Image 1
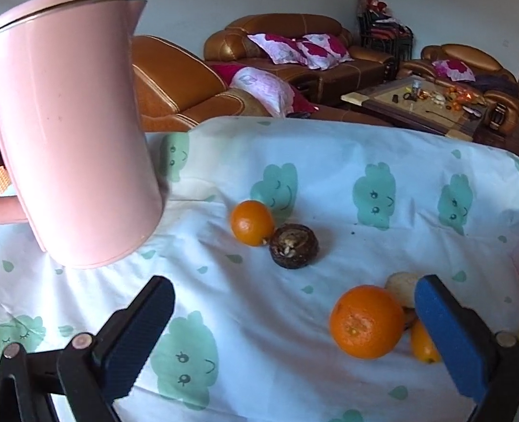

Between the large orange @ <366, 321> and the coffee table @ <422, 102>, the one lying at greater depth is the coffee table.
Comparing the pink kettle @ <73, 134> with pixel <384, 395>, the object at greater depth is the pink kettle @ <73, 134>.
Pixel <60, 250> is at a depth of 8 inches.
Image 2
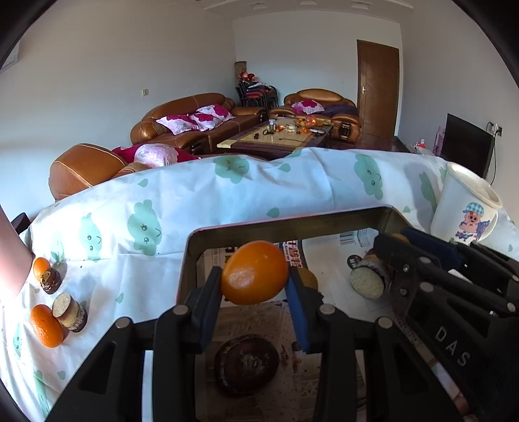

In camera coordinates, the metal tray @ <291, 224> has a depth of 7 inches.
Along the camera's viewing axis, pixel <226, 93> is 134 inches out.
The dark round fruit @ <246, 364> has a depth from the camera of 4 inches.
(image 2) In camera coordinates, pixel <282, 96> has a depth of 141 inches.
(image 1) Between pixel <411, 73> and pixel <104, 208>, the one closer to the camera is pixel <104, 208>.
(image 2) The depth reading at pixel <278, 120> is 81 inches.
